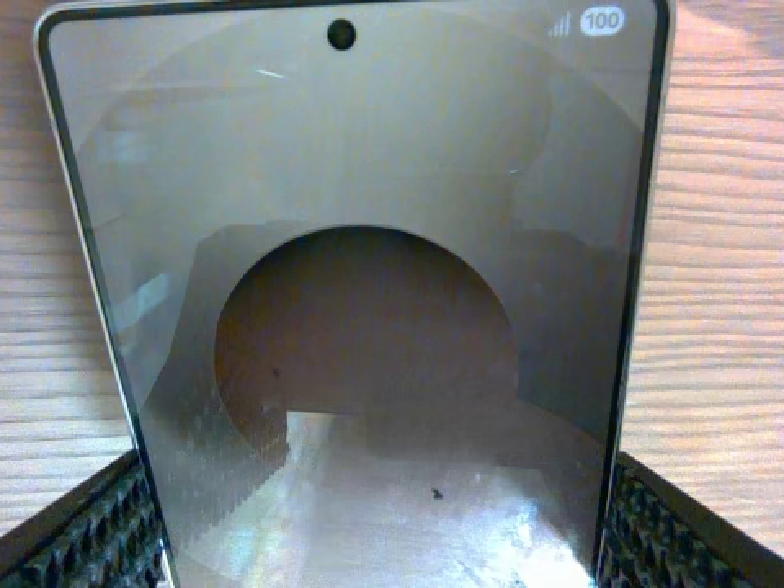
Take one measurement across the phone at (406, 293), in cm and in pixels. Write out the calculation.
True span ≈ 7.7 cm
Endpoints: (95, 293), (636, 293)
Span in the image = 636 − 95 = 541 px
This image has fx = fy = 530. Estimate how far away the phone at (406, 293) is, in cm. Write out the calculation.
Depth = focal length × true span ÷ span in the image = 530 × 7.7 ÷ 541 = 7.5 cm
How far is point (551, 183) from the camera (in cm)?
7.0
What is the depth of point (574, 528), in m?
0.089
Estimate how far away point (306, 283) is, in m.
0.075
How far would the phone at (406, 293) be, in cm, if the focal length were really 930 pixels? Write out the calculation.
Depth = focal length × true span ÷ span in the image = 930 × 7.7 ÷ 541 = 13.2 cm
